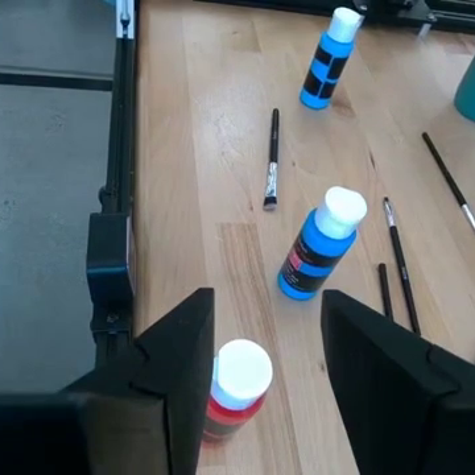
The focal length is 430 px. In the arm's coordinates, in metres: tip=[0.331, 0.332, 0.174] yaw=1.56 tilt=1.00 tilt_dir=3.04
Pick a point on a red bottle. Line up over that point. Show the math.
Red bottle: at (242, 376)
Going straight down, the gripper lands at: (227, 408)
Error right in the picture ~ 0.005 m
Error up in the picture ~ 0.011 m
Picture right, in the arm's axes = (cos(yaw), sin(yaw)) = (cos(1.56), sin(1.56)) = (0.011, 1.000)
Picture up, in the arm's axes = (-sin(yaw), cos(yaw)) = (-1.000, 0.011)
Move = error right * picture right + error up * picture up = 0.005 * (0.011, 1.000) + 0.011 * (-1.000, 0.011) = (-0.011, 0.005) m
Goal = tip + move = (0.331, 0.332) + (-0.011, 0.005) = (0.320, 0.337) m
Length of the move = sqrt((-0.011)**2 + 0.005**2) = 0.012 m
Lined up to begin with (within 0.02 m)? 0.012 < 0.02, so yes
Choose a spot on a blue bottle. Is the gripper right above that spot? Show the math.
Blue bottle: at (323, 242)
Going straight down, the gripper lands at: (227, 408)
Error right in the picture ~ 0.063 m
Error up in the picture ~ 0.109 m
Picture right, in the arm's axes = (cos(yaw), sin(yaw)) = (cos(1.56), sin(1.56)) = (0.011, 1.000)
Picture up, in the arm's axes = (-sin(yaw), cos(yaw)) = (-1.000, 0.011)
Move = error right * picture right + error up * picture up = 0.063 * (0.011, 1.000) + 0.109 * (-1.000, 0.011) = (-0.108, 0.064) m
Goal = tip + move = (0.331, 0.332) + (-0.108, 0.064) = (0.223, 0.396) m
Length of the move = sqrt((-0.108)**2 + 0.064**2) = 0.126 m
Lined up (within 0.02 m)? 0.126 >= 0.02, so no
